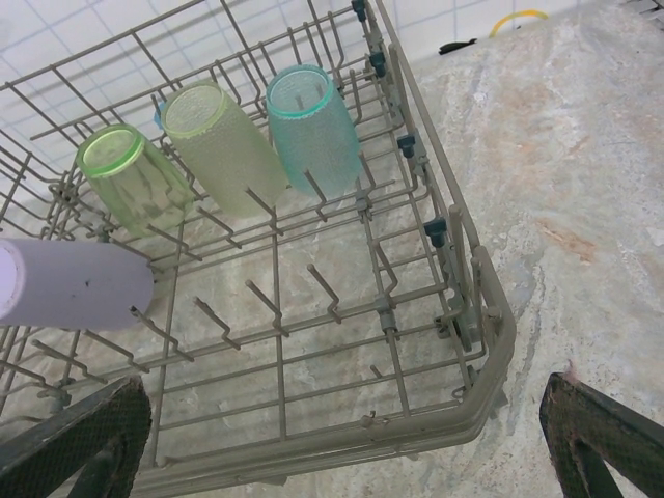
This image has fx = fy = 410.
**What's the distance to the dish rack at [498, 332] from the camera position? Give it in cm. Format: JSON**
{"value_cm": 15.7}

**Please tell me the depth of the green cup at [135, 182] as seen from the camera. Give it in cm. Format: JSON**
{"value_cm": 37.5}

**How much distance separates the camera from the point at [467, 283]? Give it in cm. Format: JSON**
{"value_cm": 24.5}

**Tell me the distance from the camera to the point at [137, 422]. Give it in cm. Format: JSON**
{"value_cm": 9.0}

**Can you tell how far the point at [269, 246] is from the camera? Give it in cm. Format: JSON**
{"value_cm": 42.2}

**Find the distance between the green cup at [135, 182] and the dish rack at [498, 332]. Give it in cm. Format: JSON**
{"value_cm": 34.4}

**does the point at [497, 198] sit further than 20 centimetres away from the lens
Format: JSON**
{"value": true}

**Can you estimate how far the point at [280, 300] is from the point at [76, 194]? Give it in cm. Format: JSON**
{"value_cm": 39.0}

